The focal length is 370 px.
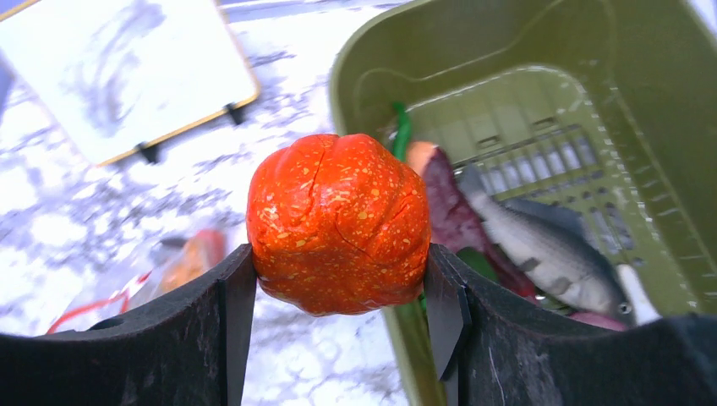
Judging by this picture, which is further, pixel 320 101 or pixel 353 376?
pixel 320 101

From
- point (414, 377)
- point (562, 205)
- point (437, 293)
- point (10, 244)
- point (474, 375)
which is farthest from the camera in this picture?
point (10, 244)

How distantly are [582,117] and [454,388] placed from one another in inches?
15.76

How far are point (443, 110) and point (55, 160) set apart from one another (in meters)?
0.64

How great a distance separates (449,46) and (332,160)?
1.009 ft

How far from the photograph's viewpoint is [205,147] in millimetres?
541

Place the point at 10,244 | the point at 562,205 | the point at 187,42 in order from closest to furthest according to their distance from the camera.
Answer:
the point at 562,205 < the point at 187,42 < the point at 10,244

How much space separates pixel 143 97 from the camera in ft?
1.65

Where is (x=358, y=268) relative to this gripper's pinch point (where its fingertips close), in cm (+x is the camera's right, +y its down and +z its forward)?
(0.6, 0.3, -2.3)

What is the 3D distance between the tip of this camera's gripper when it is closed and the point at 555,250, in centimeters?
27.0

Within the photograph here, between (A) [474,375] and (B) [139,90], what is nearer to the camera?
(A) [474,375]

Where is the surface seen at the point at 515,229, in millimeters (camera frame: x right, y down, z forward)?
(153, 24, 363)

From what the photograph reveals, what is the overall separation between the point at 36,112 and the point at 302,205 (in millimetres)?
791

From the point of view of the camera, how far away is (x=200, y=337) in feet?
0.28

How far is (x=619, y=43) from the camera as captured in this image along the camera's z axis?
333 millimetres

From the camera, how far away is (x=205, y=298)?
89 mm

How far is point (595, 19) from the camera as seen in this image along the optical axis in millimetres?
338

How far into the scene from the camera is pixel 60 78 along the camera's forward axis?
0.49m

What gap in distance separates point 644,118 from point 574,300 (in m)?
0.18

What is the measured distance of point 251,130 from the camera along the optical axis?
529 millimetres

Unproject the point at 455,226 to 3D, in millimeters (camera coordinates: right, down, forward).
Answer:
(97, 21, 377)

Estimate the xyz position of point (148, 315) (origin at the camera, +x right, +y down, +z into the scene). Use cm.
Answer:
(-4.5, 2.3, 7.7)

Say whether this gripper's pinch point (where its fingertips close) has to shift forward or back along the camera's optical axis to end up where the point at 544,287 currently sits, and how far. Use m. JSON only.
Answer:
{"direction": "forward", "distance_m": 0.195}

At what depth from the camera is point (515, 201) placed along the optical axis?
0.38 meters

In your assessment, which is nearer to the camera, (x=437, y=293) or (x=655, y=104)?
(x=437, y=293)

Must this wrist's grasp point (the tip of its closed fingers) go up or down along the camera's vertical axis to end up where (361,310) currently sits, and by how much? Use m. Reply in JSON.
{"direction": "down", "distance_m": 0.024}

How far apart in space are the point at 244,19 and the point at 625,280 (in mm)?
621
